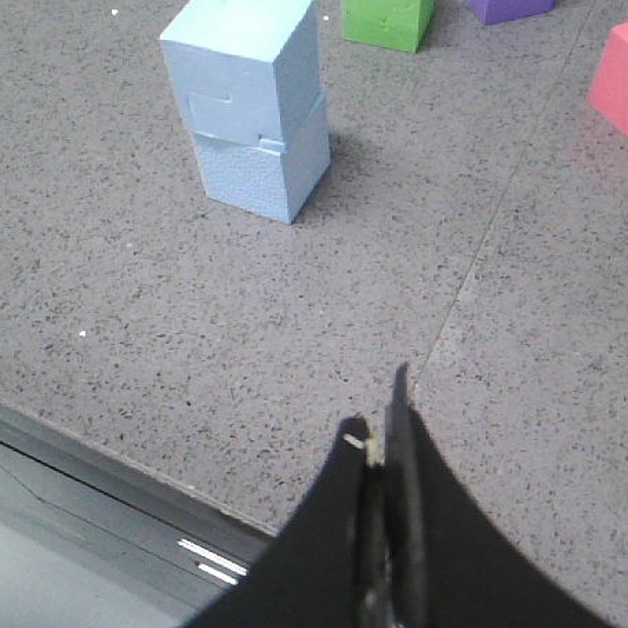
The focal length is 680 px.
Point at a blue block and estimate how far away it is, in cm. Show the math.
Pixel: (240, 48)
Endpoints: (162, 49), (318, 75)
Span in pixels = √((318 − 162)² + (75 − 49)²) = 158 px
Actual span ≈ 8.4 cm
Depth = focal length × actual span ÷ span in pixels = 680 × 8.4 ÷ 158 = 36.2 cm
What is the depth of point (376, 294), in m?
0.392
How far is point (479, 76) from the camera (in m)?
0.511
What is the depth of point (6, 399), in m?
0.348
